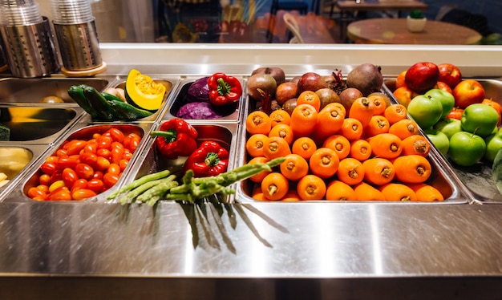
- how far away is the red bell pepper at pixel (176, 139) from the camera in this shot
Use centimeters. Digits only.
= 78.9
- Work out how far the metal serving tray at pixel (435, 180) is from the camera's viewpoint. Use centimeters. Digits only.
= 71.2
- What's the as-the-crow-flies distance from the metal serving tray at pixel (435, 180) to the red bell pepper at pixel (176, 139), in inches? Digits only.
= 17.8
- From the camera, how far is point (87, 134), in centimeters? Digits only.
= 84.8
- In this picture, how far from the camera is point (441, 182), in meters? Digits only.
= 0.695
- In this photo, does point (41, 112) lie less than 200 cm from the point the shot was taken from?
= yes
